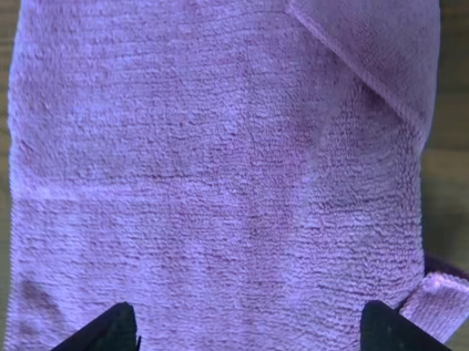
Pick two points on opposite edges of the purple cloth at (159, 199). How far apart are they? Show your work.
True size ~ 23.5 cm
Endpoints: (12, 199), (419, 199)
Size in the image = 419 - 12 = 407 px
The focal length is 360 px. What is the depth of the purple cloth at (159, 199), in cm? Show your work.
Depth = focal length * true size / size in the image = 360 * 23.5 / 407 = 20.8 cm
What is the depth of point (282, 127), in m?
0.193
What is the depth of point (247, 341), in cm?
20.7
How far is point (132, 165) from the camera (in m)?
0.206
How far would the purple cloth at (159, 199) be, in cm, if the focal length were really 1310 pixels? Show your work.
Depth = focal length * true size / size in the image = 1310 * 23.5 / 407 = 75.6 cm
